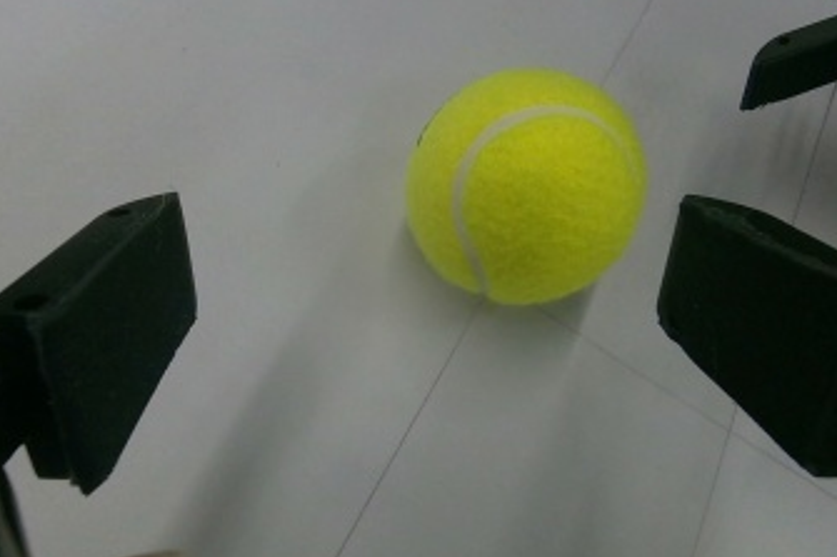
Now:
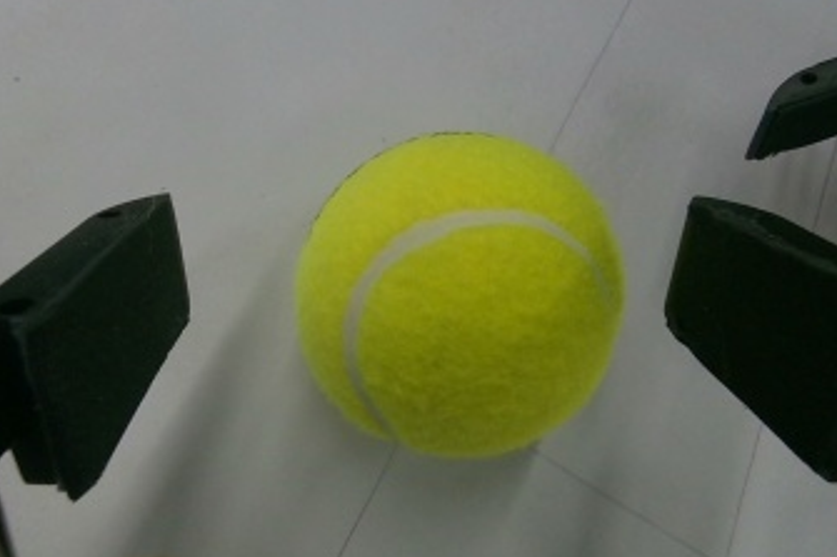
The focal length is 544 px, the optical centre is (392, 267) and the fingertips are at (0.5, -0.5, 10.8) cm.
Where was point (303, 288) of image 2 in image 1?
[418, 169]
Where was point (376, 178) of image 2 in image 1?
[471, 92]
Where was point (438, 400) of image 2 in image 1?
[519, 231]
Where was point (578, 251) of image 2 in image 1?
[614, 137]
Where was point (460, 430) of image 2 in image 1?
[533, 257]
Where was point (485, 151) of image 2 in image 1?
[549, 73]
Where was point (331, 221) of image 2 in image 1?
[442, 123]
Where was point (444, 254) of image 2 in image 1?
[524, 131]
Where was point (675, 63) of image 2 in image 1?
[687, 51]
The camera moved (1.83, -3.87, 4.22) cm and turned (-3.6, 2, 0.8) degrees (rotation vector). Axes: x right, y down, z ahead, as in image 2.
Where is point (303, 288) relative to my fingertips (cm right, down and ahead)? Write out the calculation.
Match in image 1: (418, 169)
Lens distortion: small
Without the rotation = (418, 169) rotated by (3.6, -2, -0.8) degrees = (398, 133)
Shift in y = 133 - 288 = -155 px
Pixels from centre = 133 - 267 = -134 px
Depth = (focal length * move down - pixels from centre * move ahead) / shift = (544 * (-3.87) - (-134) * 4.22) / (-155) = (-2105.28 - (-565.48)) / (-155) = -1539.8 / (-155) = 9.9 cm
Right of the camera = (x - centre x) * depth / focal length = (303 - 392) * 9.9 / 544 = -1.6 cm
Down from the camera = (y - centre y) * depth / focal length = (288 - 267) * 9.9 / 544 = 0.4 cm
From the fingertips = (right, down, depth) - fingertips = (-1.6, 0.4, 9.9) - (0.5, -0.5, 10.8) = (-2.1, 0.9, -0.9) cm
Between the fingers? maybe
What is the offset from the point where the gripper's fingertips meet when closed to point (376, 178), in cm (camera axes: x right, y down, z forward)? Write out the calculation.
Match in image 1: (471, 92)
Lens distortion: small
Without the rotation = (471, 92) rotated by (3.6, -2, -0.8) degrees = (451, 53)
Shift in y = 53 - 178 = -125 px
Pixels from centre = 53 - 267 = -214 px
Depth = (focal length * move down - pixels from centre * move ahead) / shift = (544 * (-3.87) - (-214) * 4.22) / (-125) = (-2105.28 - (-903.08)) / (-125) = -1202.2 / (-125) = 9.6 cm
Right of the camera = (x - centre x) * depth / focal length = (376 - 392) * 9.6 / 544 = -0.3 cm
Down from the camera = (y - centre y) * depth / focal length = (178 - 267) * 9.6 / 544 = -1.6 cm
From the fingertips = (right, down, depth) - fingertips = (-0.3, -1.6, 9.6) - (0.5, -0.5, 10.8) = (-0.8, -1.1, -1.2) cm
Between the fingers? maybe
